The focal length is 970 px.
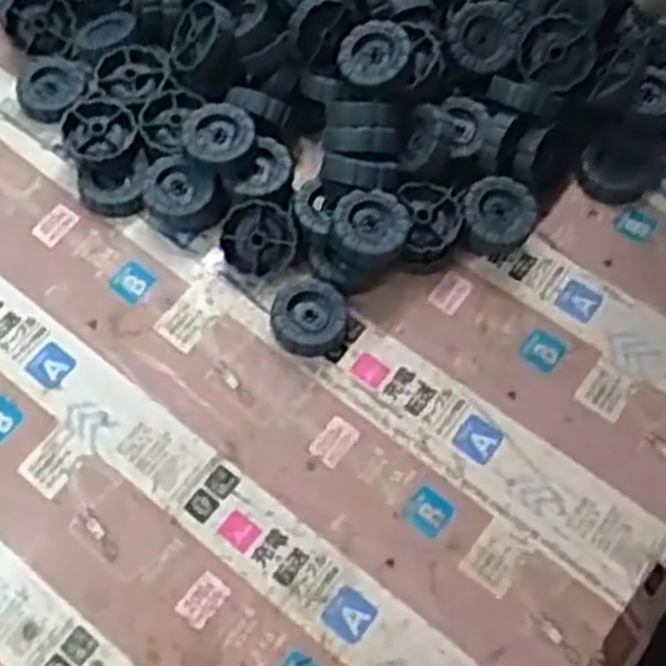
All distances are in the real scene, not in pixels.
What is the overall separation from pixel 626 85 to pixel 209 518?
310 mm

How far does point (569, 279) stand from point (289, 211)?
0.151 meters

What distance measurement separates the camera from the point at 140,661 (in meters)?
0.430

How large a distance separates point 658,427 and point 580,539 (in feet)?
0.234

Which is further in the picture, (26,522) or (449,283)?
(449,283)

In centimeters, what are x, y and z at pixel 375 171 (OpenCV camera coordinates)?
(2.1, -8.1, 49.0)

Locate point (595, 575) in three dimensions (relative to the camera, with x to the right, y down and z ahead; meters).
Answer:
(0.119, 0.111, 0.449)

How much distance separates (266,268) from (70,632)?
200mm

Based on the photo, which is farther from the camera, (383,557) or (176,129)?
(176,129)

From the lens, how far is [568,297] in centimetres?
50.9

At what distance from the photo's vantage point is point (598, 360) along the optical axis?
19.41 inches

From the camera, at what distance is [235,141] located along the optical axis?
501mm

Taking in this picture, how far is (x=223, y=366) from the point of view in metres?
0.485

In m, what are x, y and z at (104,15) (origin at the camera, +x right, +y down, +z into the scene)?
(-0.133, -0.185, 0.560)

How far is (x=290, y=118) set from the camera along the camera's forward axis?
0.522 meters

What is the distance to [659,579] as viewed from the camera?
0.459 meters

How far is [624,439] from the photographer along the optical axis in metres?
0.478

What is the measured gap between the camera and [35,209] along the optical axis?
0.520 m

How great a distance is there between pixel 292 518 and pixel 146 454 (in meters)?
0.077

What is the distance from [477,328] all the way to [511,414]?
4.8cm

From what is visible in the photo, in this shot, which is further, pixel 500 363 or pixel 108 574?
pixel 500 363
